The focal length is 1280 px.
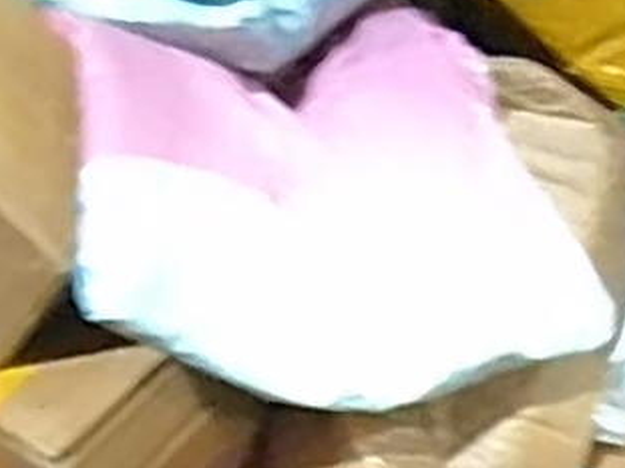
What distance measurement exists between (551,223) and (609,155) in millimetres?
60

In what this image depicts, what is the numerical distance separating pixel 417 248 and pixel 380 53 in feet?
0.39

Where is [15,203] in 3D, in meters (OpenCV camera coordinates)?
(-0.120, -0.012, 0.521)

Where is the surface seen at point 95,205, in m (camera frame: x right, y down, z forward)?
(-0.085, -0.011, 0.503)

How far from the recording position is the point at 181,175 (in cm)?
52.3

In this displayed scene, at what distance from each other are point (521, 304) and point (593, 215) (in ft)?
0.25

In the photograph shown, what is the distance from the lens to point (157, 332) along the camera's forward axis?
1.601ft

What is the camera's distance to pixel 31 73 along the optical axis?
56.5 cm

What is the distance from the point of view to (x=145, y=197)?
50.0 cm

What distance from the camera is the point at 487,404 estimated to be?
2.128 ft

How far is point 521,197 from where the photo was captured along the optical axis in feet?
2.07

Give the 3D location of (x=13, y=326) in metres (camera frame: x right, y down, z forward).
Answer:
(-0.127, 0.040, 0.546)

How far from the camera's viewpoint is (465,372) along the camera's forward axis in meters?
0.58

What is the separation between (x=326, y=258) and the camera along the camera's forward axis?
565mm

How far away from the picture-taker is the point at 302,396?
1.769 ft

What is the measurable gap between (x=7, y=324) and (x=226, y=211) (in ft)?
0.35

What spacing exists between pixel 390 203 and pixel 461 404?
0.378 feet

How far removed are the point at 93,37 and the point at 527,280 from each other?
0.760 feet
